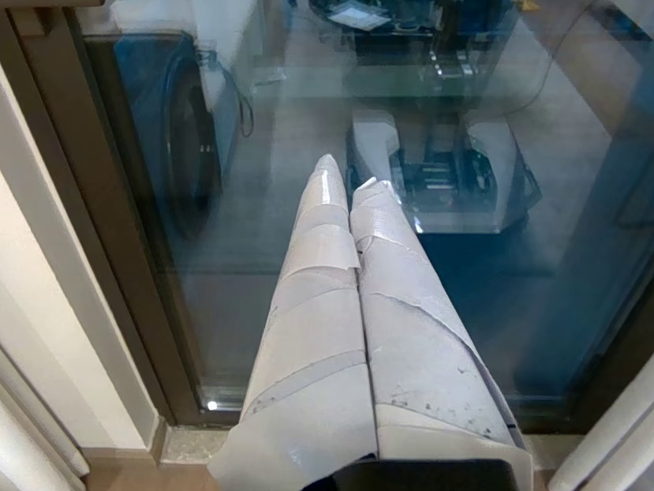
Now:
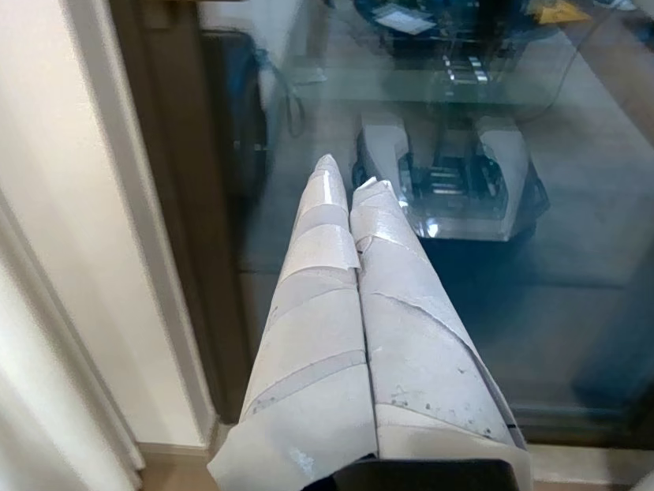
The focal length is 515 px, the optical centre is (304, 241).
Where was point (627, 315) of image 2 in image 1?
[608, 308]
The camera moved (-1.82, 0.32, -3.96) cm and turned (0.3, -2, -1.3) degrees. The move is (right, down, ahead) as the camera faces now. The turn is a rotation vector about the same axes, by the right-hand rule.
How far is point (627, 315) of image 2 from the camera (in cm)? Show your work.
Same point in image 1: (608, 308)
Lens distortion: small
Corrected for the turn = (608, 308) rotated by (-0.3, 2, 1.3) degrees = (631, 319)
Disparity in x = 631 - 627 = 4 px, too small to triangulate
Depth by eye ≈ 97.4 cm
